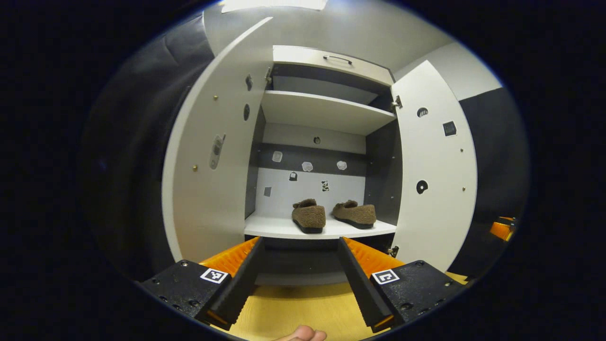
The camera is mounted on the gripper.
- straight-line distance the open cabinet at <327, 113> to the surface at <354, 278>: 0.53 metres
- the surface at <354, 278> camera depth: 0.08 metres
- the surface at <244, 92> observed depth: 0.22 metres
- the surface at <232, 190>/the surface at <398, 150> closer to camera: the surface at <232, 190>
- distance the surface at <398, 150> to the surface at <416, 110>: 0.17 metres
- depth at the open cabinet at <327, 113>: 0.49 metres
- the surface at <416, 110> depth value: 0.32 metres
